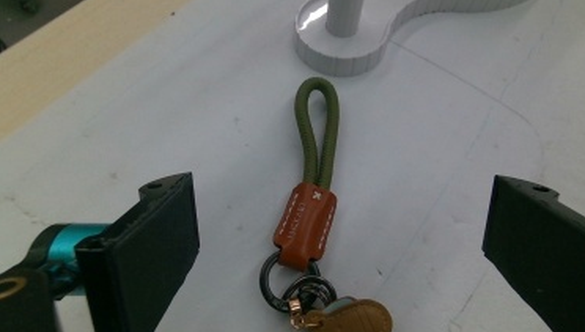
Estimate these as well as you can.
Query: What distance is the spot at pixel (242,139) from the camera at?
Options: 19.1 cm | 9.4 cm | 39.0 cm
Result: 19.1 cm
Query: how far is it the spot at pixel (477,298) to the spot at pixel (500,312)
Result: 1.2 cm
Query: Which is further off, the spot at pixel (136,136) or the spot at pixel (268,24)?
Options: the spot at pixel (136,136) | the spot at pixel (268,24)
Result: the spot at pixel (268,24)
